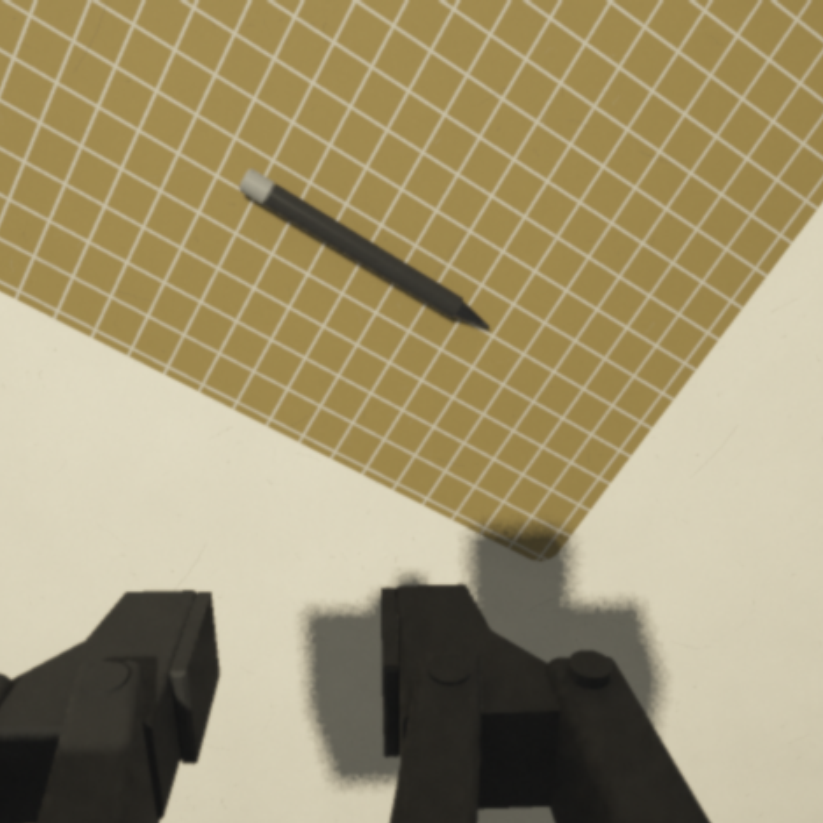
Is the gripper lined up with the pen to within 1 inch?
1: Yes 2: No
1: Yes
Is the gripper lined up with the spot at column 343, row 479 to within 2 inches?
1: No 2: Yes
1: No
What is the distance that the fingertips are from the spot at column 595, row 344?
1: 10.3 inches 2: 5.1 inches 3: 2.6 inches
1: 10.3 inches
